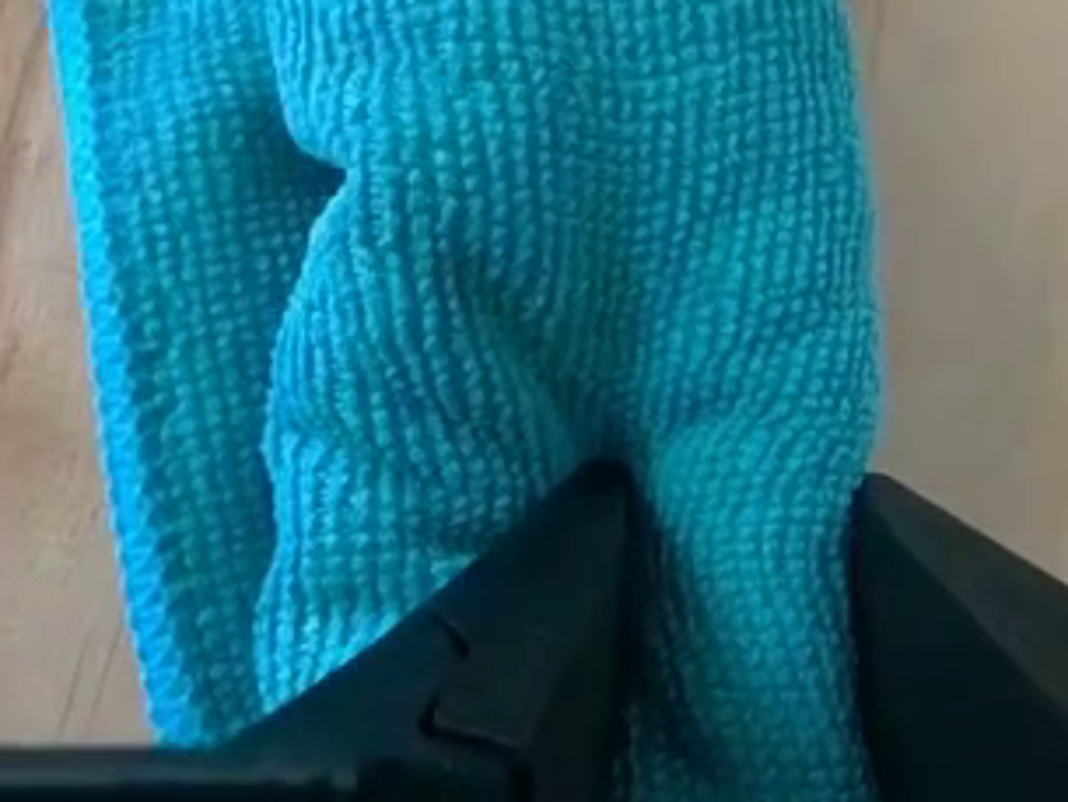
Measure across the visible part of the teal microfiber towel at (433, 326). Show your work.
True span ≈ 6.9 cm
Edges: (95, 367), (871, 274)
Span in the image = sqrt((871 - 95)^2 + (367 - 274)^2) = 782 px
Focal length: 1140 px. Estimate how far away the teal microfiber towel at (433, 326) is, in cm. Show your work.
Distance from the camera = focal length * true span / span in the image = 1140 * 6.9 / 782 = 10.1 cm
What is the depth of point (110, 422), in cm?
9.9
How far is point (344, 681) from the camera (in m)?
0.066
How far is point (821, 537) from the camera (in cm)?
9.3
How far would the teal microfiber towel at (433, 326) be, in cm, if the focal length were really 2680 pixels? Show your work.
Distance from the camera = focal length * true span / span in the image = 2680 * 6.9 / 782 = 23.6 cm
